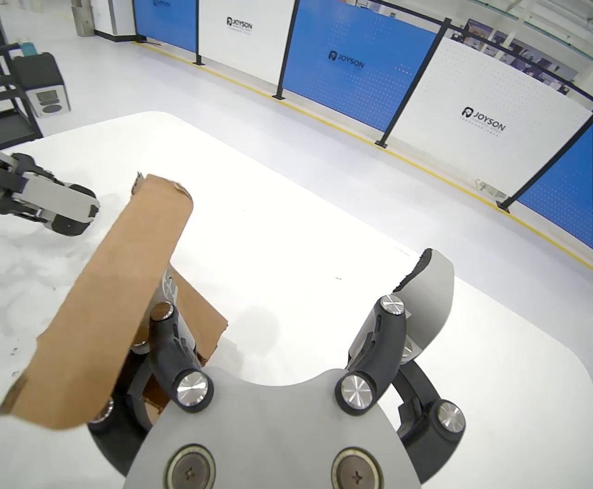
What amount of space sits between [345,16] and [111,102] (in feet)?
7.445

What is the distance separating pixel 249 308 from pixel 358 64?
2.686 meters

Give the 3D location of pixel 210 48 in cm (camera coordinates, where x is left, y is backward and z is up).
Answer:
(93.3, -285.5, 258.5)

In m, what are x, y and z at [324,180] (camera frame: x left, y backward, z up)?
(-0.320, -1.678, 0.457)

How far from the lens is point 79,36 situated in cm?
315.6

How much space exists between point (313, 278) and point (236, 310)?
109 mm

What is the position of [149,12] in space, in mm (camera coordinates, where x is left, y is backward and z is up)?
(1879, -2979, 3350)

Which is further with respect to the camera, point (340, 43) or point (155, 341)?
point (340, 43)

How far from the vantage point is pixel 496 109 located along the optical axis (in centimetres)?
166.3

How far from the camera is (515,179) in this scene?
1870 millimetres

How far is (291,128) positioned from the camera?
2.183 meters

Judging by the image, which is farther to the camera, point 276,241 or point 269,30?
point 269,30

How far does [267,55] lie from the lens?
2.524 m

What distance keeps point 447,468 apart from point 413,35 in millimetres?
2692

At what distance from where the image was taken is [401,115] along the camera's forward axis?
2103 millimetres

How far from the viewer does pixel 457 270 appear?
135.6 centimetres

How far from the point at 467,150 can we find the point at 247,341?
2.674m

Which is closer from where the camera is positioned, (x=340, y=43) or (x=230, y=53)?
(x=340, y=43)

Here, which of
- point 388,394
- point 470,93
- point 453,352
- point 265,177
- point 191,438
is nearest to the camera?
point 191,438

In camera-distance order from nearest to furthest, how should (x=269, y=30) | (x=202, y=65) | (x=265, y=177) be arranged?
(x=265, y=177), (x=269, y=30), (x=202, y=65)

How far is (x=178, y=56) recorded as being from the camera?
3.169 metres

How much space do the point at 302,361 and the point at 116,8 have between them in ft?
16.335

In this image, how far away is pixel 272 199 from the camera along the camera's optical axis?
1.284ft
